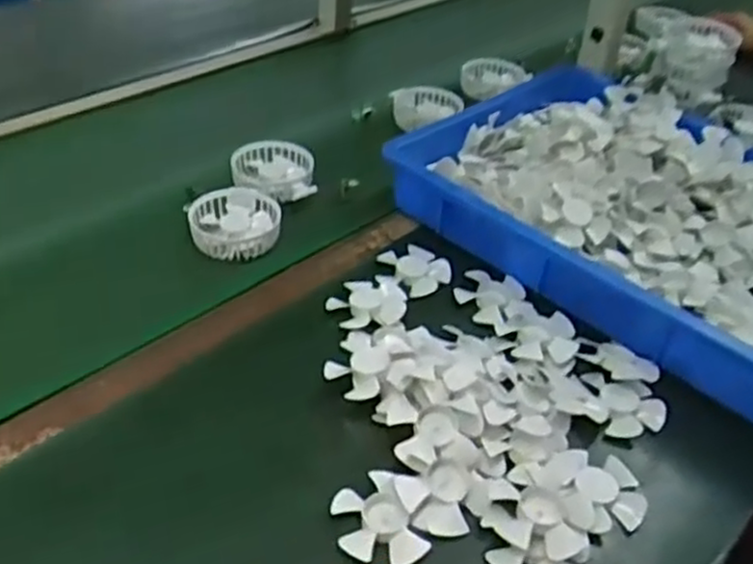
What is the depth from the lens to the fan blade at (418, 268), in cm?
73.2
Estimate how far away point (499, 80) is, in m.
1.111
